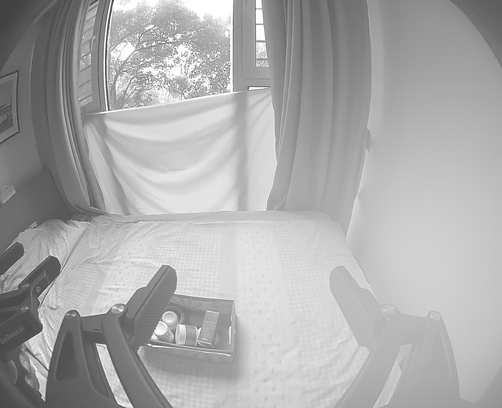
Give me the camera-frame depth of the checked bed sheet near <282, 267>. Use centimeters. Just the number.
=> 74.3
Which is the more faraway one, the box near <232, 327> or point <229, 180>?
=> point <229, 180>
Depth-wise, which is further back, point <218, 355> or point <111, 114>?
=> point <111, 114>
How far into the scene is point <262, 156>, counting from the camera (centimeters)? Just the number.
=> 109.9
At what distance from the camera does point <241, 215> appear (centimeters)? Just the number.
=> 101.5
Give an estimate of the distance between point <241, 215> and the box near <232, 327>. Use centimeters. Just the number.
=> 62.8
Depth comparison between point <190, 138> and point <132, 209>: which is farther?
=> point <132, 209>
